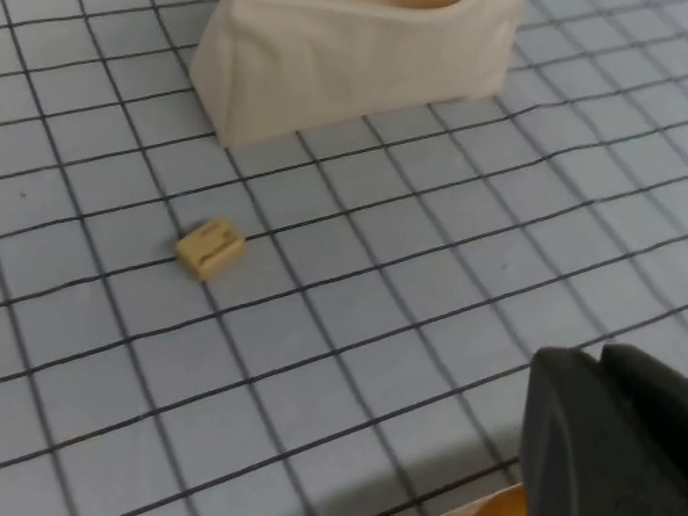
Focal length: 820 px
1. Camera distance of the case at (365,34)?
46.4 centimetres
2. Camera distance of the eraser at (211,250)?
45.0 centimetres
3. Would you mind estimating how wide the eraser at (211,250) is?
2.7 centimetres
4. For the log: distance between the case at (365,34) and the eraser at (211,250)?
14.9 centimetres
